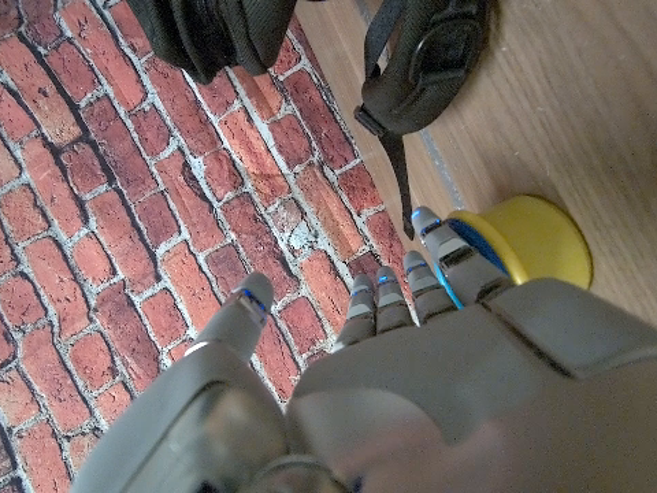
Tell me how far it is between the point at (529, 167) and the point at (160, 251). I need it in inches. Answer: The distance is about 23.0 inches.
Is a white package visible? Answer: no
nearer the camera? the backpack strap at (430, 62) or the point at (134, 100)
Answer 'unknown' if you can't see it. Answer: The backpack strap at (430, 62) sits closer.
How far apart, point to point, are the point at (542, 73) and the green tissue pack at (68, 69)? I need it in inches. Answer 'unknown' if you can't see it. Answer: unknown
What's the depth to the point at (585, 112)? I need it in inches. Answer: Depth: 5.0 inches.
Find the yellow roll. Give the pixel, then the depth in inches. Answer 'unknown' if you can't see it. Answer: (534, 236), 6.2 inches
